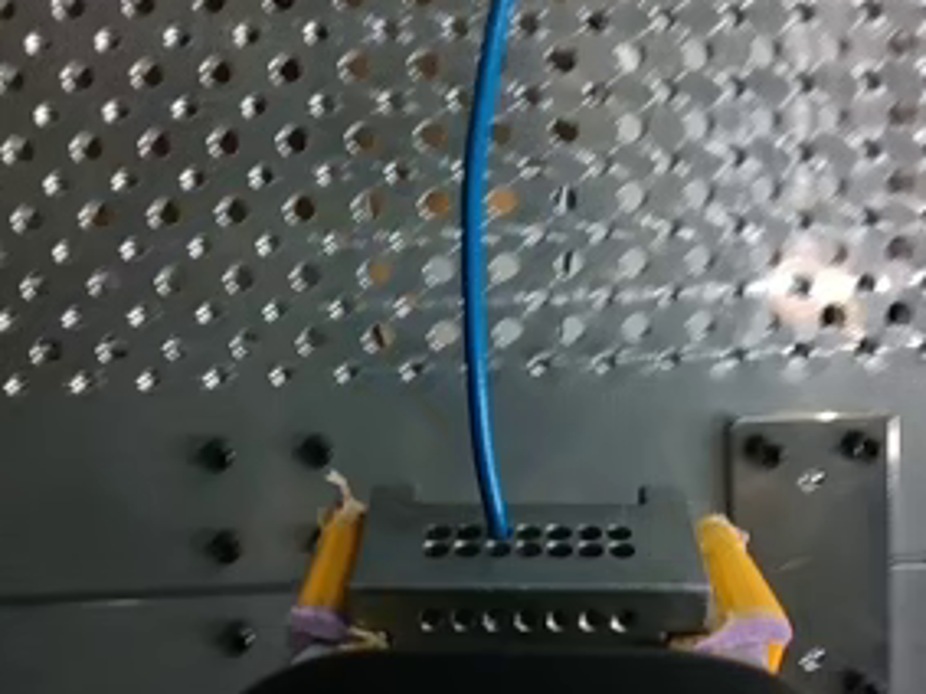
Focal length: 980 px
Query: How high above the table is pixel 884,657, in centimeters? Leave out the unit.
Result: 0.0
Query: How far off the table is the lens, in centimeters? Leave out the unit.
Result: 30.0
